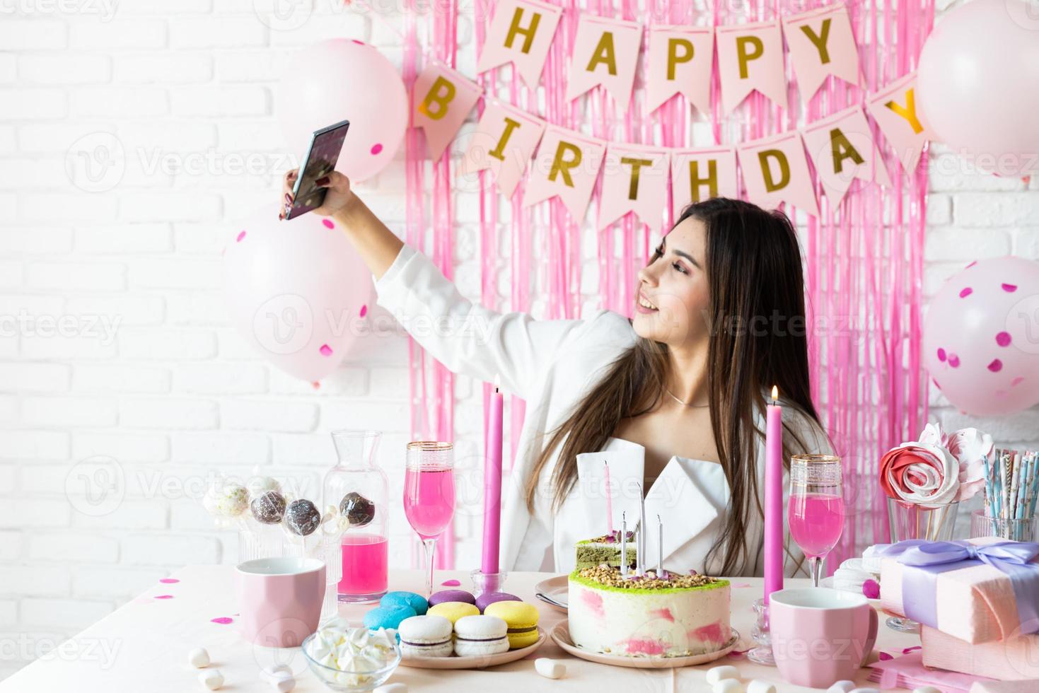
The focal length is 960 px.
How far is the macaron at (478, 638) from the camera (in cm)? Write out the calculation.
Edges: (454, 635), (507, 636)
Actual span ≈ 5.6 cm
Span in pixels = √((507 - 454)² + (636 - 635)²) = 53 px
Distance = focal length × actual span / span in pixels = 960 × 5.6 / 53 = 101.4 cm
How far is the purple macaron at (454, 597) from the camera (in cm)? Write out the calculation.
Edges: (428, 599), (474, 597)
Actual span ≈ 5.4 cm
Span in pixels = √((474 - 428)² + (599 - 597)²) = 46 px
Distance = focal length × actual span / span in pixels = 960 × 5.4 / 46 = 112.7 cm
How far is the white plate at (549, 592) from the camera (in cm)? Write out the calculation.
Edges: (565, 575), (566, 614)
Actual span ≈ 5.1 cm
Span in pixels = √((566 - 565)² + (614 - 575)²) = 39 px
Distance = focal length × actual span / span in pixels = 960 × 5.1 / 39 = 125.5 cm
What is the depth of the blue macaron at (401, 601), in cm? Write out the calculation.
Edges: (382, 596), (428, 607)
Actual span ≈ 5.4 cm
Span in pixels = √((428 - 382)² + (607 - 596)²) = 47 px
Distance = focal length × actual span / span in pixels = 960 × 5.4 / 47 = 110.3 cm
